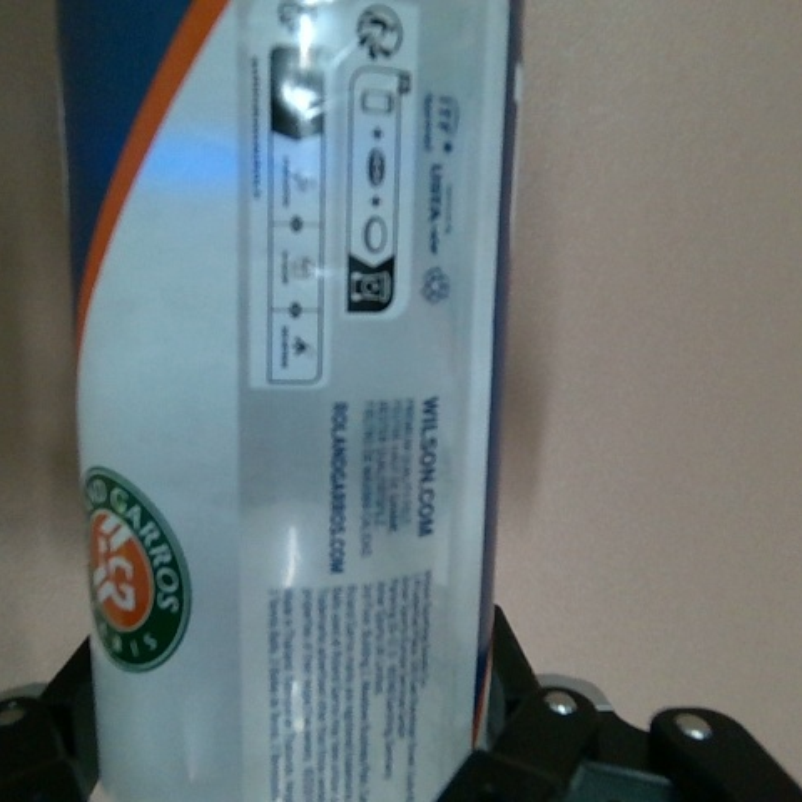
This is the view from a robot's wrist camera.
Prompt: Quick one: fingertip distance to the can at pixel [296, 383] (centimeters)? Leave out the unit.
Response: 10.0

